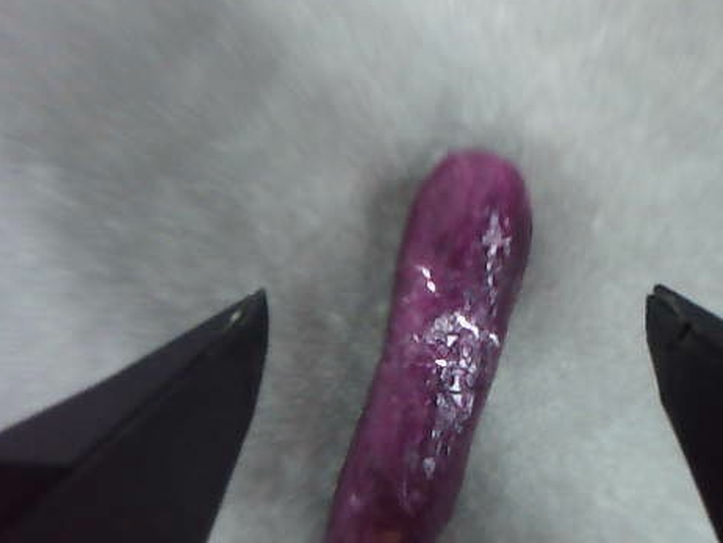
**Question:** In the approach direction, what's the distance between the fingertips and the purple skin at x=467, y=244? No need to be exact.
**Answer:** About 8 cm.

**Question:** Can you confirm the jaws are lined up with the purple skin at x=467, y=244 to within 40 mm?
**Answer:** Yes.

